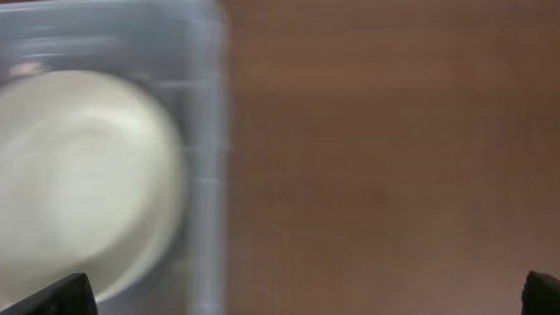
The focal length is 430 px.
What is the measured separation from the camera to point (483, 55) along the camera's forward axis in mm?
437

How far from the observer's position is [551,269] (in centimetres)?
38.0

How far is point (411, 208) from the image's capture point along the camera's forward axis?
40.5cm

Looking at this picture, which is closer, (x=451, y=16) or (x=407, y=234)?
(x=407, y=234)

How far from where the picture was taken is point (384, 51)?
17.60 inches

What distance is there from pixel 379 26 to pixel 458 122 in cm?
13.4

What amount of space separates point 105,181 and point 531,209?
412 mm

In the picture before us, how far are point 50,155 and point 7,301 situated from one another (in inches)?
5.31

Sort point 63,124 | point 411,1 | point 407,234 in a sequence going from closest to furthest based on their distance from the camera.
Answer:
point 407,234 → point 63,124 → point 411,1

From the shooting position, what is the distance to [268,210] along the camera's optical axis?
1.366ft

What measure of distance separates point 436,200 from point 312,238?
0.407ft

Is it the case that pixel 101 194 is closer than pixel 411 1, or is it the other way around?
pixel 101 194

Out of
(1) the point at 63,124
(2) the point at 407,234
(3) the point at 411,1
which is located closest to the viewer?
(2) the point at 407,234

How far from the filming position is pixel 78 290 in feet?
0.306

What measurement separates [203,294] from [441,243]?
226 mm

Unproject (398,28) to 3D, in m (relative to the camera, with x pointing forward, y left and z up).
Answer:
(0.453, -0.129, 0.141)

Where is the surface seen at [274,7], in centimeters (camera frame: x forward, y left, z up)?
(47.3, 0.6, 16.9)

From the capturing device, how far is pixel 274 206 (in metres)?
0.417

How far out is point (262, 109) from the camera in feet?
1.454

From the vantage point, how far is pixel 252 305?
39.6cm

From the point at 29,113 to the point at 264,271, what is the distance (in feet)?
0.899

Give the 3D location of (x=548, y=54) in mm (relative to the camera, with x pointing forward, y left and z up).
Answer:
(431, -284, 109)
